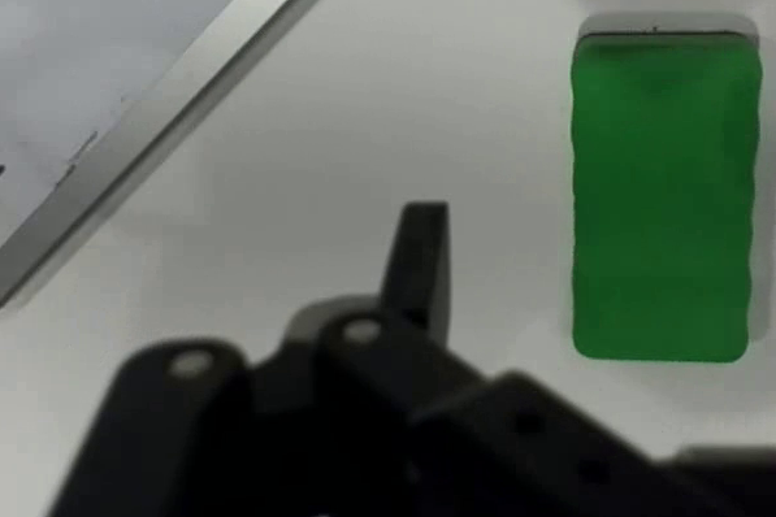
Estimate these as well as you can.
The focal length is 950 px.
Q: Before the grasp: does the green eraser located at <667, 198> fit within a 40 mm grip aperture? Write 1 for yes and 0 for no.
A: 0
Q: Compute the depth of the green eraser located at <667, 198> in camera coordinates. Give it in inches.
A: 11.2
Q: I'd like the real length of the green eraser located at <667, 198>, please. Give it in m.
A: 0.110
